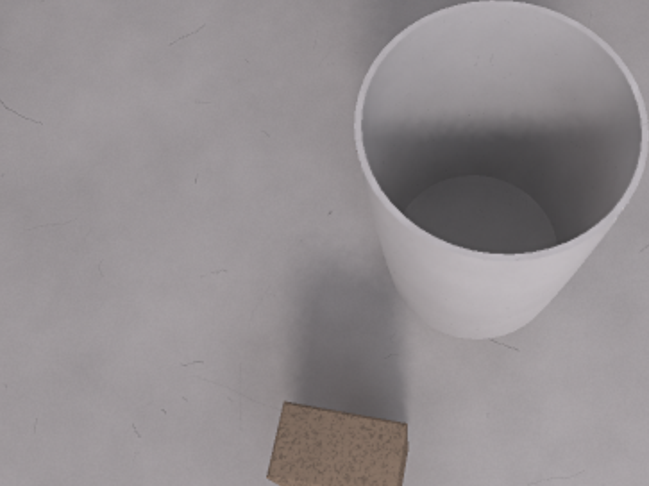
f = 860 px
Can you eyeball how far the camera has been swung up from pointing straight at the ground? 21°
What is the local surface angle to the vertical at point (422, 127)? 4°
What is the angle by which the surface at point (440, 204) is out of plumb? 90°
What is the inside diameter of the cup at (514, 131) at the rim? 7.4 centimetres
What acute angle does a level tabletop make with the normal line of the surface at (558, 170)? 4°
